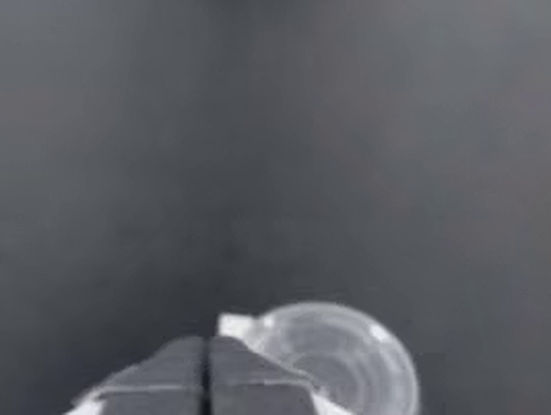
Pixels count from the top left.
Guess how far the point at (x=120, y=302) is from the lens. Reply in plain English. Relative to the camera, the point at (x=120, y=302) sits at a depth of 35.3 centimetres.
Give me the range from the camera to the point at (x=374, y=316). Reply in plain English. The range from the camera to the point at (x=374, y=316) is 35.8 centimetres.
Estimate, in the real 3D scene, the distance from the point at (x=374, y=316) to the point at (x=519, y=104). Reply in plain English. As the crow flies, the point at (x=374, y=316) to the point at (x=519, y=104) is 9.5 centimetres.
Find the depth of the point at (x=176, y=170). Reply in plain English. Seen from the camera, the point at (x=176, y=170) lies at a depth of 38.3 centimetres.
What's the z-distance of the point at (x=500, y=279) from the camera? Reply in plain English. The camera sees the point at (x=500, y=279) at a depth of 37.0 centimetres.
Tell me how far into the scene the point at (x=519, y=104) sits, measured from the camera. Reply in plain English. From the look of it, the point at (x=519, y=104) is 41.2 centimetres from the camera.
